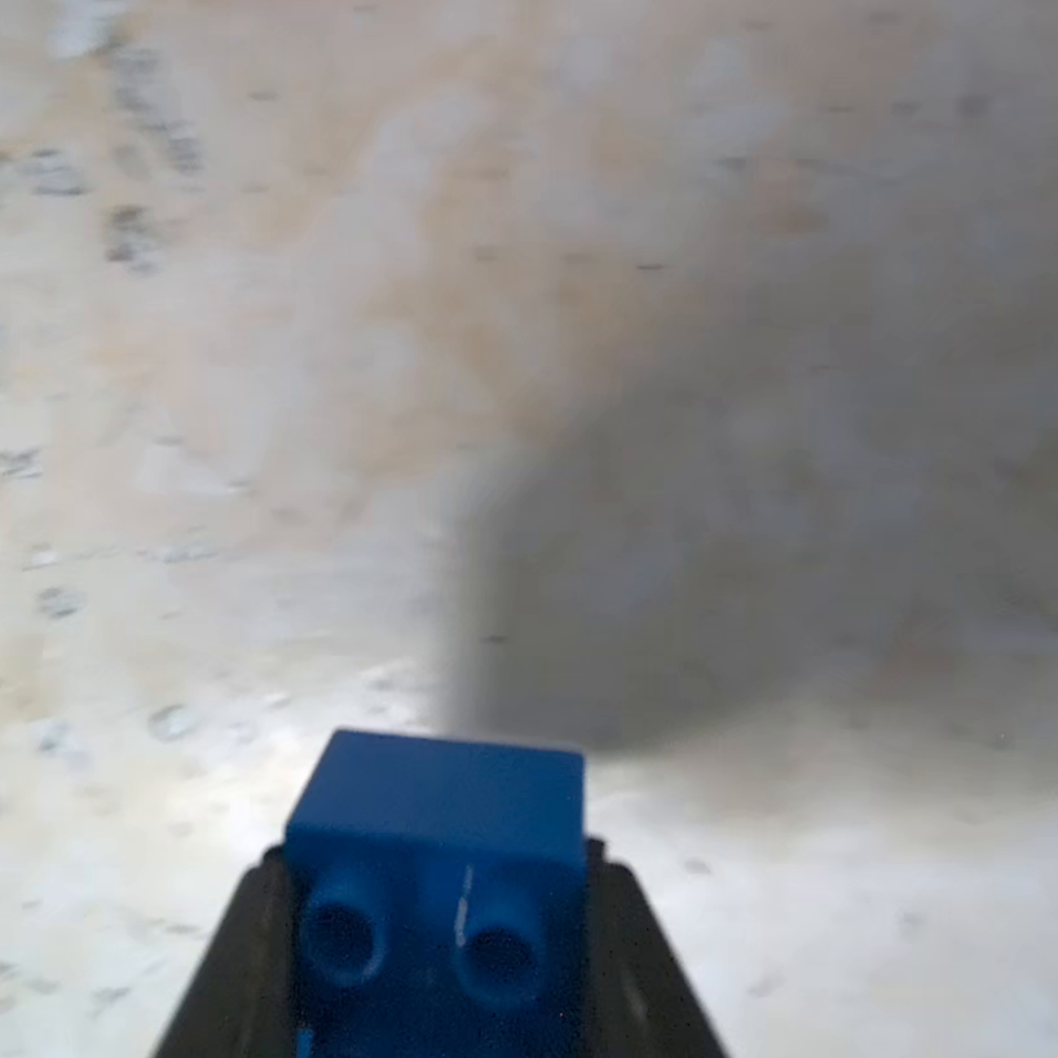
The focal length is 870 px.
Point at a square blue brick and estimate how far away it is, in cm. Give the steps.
Location: (437, 850)
Edges: (297, 935), (581, 946)
Size in pixels = √((581 − 297)² + (946 − 935)²) = 284 px
Actual size ≈ 2.7 cm
Distance = focal length × actual size / size in pixels = 870 × 2.7 / 284 = 8.3 cm
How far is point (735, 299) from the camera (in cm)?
12.2
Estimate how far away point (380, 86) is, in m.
0.128
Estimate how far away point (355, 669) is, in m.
0.141
